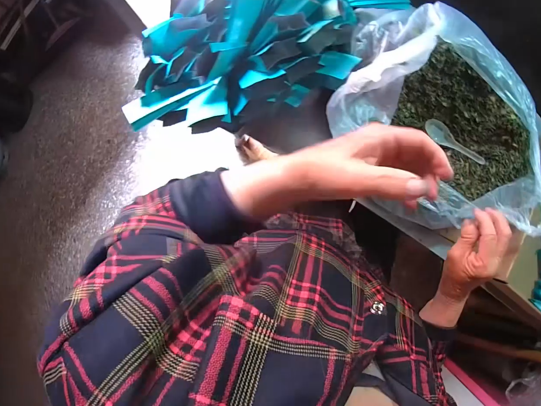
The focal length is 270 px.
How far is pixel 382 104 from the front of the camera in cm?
34.5

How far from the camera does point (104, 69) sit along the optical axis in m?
1.076

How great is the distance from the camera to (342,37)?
32.0cm

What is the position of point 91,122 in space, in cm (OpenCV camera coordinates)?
(-88.6, -39.1, 105.5)

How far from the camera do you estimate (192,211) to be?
256mm

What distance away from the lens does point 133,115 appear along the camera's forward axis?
32.1 centimetres

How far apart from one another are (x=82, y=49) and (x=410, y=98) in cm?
172.5

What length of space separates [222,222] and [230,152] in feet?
2.476

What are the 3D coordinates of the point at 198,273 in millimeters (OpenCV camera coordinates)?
(-46, 45, 161)

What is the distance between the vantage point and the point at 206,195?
0.258 meters

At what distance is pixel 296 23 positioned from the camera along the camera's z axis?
0.928ft

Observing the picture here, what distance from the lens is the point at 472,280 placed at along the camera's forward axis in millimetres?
233

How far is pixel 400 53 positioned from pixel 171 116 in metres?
0.303

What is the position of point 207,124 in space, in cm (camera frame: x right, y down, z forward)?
(-7.9, -9.8, 31.8)

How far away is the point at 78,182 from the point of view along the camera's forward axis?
1.079 metres
